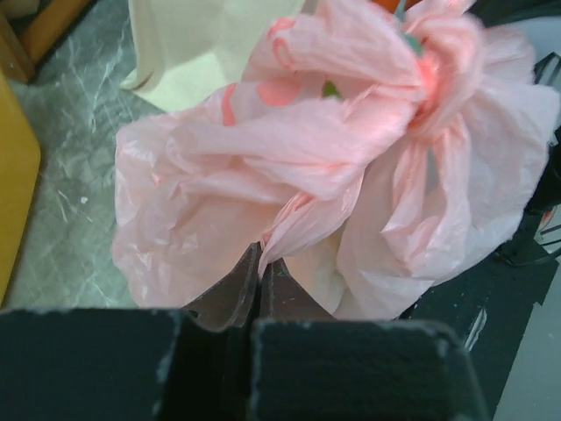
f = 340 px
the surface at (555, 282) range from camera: 15 in
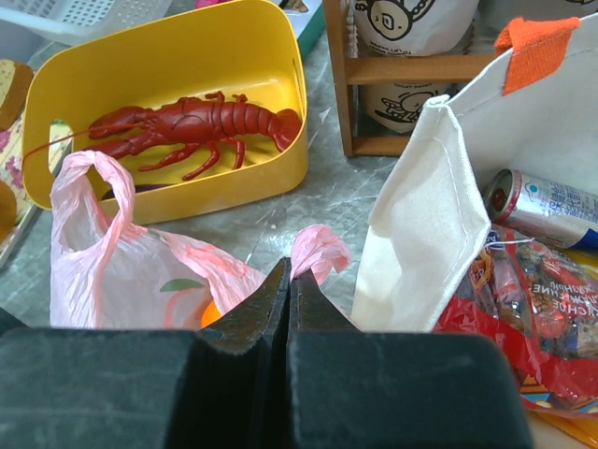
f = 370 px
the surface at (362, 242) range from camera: 17 in
